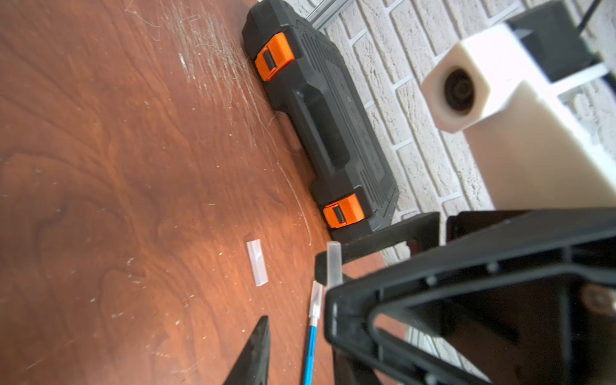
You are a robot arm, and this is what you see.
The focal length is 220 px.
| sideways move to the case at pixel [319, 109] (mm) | right: 24 |
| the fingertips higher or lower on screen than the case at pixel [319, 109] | lower |
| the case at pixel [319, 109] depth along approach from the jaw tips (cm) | 27 |
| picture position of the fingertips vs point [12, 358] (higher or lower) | higher |
